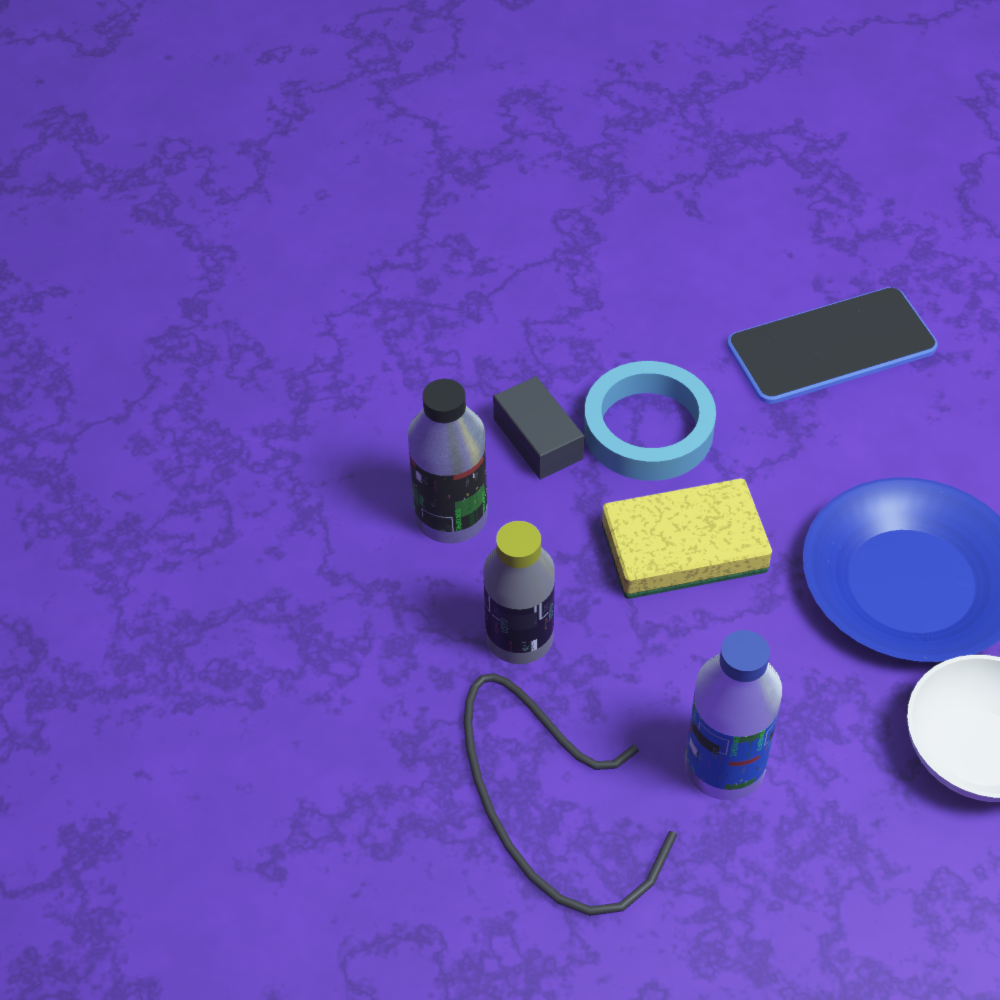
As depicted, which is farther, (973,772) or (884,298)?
(884,298)

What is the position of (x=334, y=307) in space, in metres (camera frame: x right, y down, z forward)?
(-0.138, -0.161, 1.475)

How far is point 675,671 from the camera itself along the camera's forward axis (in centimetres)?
125.7

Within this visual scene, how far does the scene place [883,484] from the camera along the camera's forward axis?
1.328 metres

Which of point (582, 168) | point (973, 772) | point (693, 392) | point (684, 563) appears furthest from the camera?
point (582, 168)

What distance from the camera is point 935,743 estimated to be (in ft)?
3.980

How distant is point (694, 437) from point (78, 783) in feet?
1.707

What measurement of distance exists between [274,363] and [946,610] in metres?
0.564

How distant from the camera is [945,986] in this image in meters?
1.114

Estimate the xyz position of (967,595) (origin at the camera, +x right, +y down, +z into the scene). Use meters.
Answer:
(0.340, 0.070, 1.287)

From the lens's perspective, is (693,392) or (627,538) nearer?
(627,538)

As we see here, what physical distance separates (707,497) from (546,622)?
0.560ft

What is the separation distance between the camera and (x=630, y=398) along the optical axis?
1410 mm

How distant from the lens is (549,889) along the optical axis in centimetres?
115.1

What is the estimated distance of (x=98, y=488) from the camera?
4.473ft

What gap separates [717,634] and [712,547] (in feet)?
0.210

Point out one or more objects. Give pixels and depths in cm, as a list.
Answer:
- block (538,427): 135.4 cm
- phone (831,345): 143.0 cm

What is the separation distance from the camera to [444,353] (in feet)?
4.731
